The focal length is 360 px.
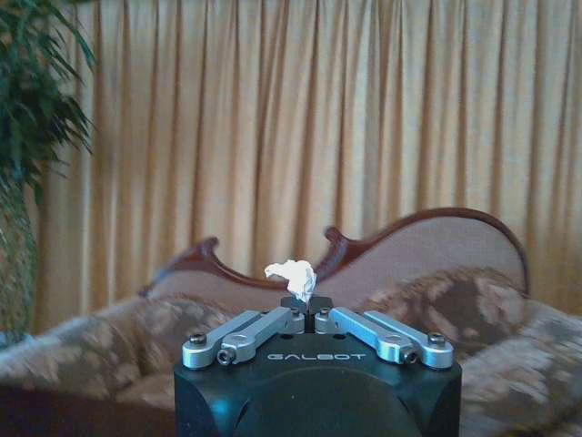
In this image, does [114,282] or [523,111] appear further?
[114,282]

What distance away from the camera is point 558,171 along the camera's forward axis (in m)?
1.931

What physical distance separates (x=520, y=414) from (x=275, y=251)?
148.8 centimetres

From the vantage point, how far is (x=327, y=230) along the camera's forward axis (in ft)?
5.183

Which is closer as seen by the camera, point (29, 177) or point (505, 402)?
point (505, 402)

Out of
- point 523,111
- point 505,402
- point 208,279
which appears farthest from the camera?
point 523,111

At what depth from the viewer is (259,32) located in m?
2.110

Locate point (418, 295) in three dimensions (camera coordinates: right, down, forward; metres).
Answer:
(0.467, 0.266, 1.261)

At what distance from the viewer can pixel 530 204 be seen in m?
1.934

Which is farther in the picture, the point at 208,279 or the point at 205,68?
the point at 205,68

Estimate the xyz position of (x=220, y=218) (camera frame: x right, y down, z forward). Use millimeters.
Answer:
(-413, -17, 2212)

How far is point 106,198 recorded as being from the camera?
7.515 feet

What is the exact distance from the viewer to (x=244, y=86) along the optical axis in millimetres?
2138

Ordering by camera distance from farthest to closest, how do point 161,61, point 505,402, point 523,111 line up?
point 161,61 > point 523,111 > point 505,402

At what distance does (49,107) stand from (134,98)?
2.220 feet

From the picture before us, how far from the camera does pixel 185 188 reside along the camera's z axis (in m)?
2.219

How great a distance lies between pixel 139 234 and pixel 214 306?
1.100 metres

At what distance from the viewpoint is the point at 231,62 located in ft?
7.066

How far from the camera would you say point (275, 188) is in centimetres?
215.9

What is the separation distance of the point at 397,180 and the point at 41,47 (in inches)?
77.77

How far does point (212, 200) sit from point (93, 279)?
37.50 inches

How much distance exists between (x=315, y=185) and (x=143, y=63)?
1.329 m

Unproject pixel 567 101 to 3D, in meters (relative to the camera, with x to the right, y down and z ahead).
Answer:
(1.519, -0.645, 1.910)
